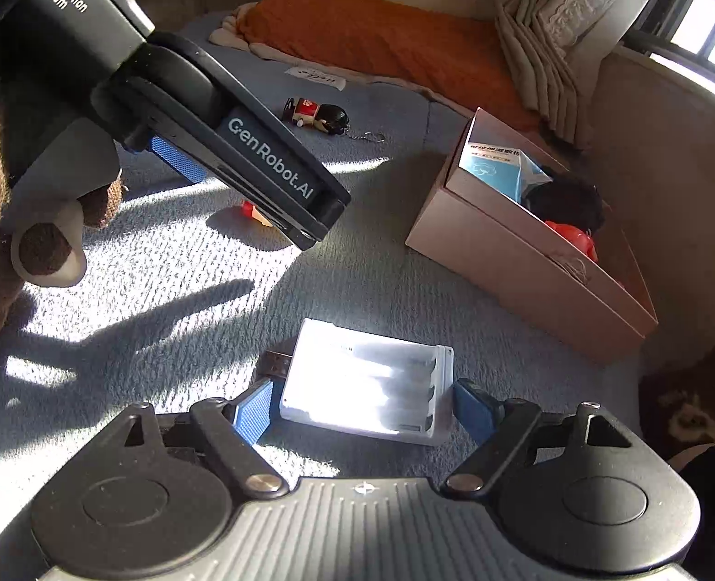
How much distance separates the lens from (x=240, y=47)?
0.452 m

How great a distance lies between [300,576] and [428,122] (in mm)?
480

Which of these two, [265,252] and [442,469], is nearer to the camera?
[442,469]

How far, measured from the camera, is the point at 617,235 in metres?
0.281

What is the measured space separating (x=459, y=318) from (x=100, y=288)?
210 millimetres

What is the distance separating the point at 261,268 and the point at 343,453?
10.9 centimetres

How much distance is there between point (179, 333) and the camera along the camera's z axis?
0.148 meters

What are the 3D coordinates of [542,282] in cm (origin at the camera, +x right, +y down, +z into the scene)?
(12.5, -0.6, 20.7)

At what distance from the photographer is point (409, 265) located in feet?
0.742

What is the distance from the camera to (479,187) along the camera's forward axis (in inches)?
7.35

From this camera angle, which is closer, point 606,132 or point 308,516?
point 308,516

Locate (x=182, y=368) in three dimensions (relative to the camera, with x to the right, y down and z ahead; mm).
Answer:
(-80, 35, 139)

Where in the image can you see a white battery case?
[367, 388]

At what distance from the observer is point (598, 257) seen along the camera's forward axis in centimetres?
30.1

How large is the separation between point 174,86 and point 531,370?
0.232m

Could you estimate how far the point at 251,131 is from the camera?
0.277 feet

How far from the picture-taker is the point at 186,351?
144mm
